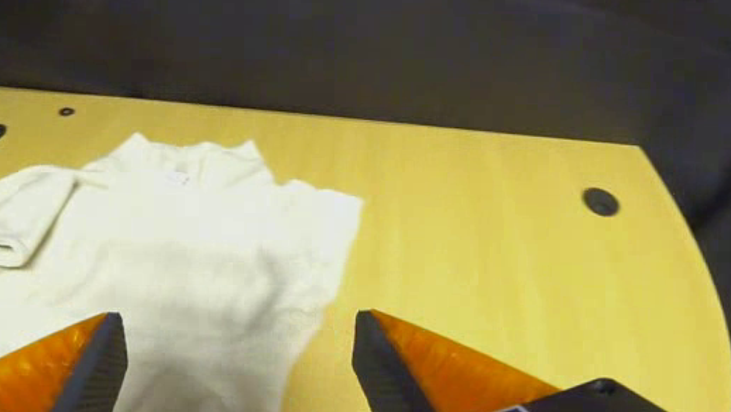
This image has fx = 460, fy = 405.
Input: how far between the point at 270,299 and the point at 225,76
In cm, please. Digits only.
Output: 36
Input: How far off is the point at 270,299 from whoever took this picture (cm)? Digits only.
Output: 37
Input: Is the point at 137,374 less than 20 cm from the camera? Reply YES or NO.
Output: NO.
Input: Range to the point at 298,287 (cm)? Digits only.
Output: 38
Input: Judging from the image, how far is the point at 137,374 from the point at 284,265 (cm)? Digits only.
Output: 17
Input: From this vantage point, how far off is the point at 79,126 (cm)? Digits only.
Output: 55
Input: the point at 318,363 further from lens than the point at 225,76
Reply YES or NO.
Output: NO.
